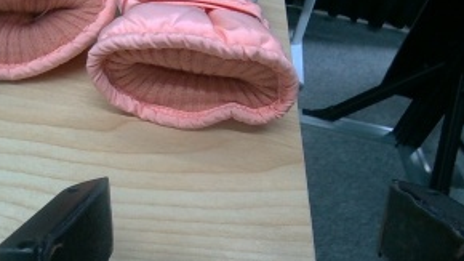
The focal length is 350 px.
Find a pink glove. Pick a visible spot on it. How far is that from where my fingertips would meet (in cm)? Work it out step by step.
Where the fingertips would meet: at (238, 202), depth ~ 11.2 cm
Pink glove: at (189, 66), depth ~ 16.0 cm
Forward = object depth - fingertip depth = 16.0 - 11.2 = 4.8 cm
Right of the fingertips ~ -1.8 cm
Down from the fingertips ~ -6.0 cm
Straight-line distance = sqrt(forward**2 + right**2 + down**2) = sqrt(4.8**2 + (-1.8)**2 + (-6.0)**2) = 7.9 cm
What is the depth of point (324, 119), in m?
1.239
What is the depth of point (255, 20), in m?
0.173
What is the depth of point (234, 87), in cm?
17.6
